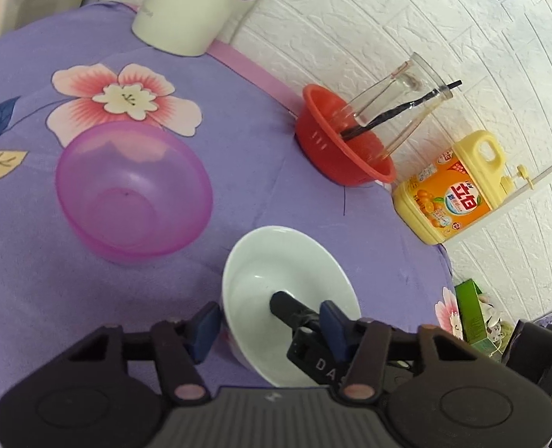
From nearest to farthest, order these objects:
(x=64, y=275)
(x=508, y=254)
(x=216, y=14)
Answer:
(x=64, y=275) < (x=216, y=14) < (x=508, y=254)

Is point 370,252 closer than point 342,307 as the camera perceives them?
No

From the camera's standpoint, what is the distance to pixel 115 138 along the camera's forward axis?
0.539 ft

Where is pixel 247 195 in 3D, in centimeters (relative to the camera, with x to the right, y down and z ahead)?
(-2.7, -2.8, 27.4)

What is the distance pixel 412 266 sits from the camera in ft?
1.394

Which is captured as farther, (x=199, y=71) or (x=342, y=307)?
(x=199, y=71)

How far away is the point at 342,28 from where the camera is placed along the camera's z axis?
15.12 inches

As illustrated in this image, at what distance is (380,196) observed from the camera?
0.481 meters

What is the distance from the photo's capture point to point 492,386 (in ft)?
0.158

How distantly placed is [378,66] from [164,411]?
52.1 centimetres

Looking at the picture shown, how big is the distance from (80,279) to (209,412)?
0.139 meters

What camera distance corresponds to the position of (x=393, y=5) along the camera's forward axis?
33.4cm

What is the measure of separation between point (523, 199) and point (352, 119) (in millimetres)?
519

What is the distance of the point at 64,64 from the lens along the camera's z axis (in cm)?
20.4

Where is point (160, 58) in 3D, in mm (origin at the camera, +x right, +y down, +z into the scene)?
(-150, -217, 310)

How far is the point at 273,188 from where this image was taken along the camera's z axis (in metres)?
0.304

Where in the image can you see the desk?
[15, 290]

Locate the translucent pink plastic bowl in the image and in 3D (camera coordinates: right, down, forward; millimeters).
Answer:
(134, 190), at (-104, -26, 193)

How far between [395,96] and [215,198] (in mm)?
262
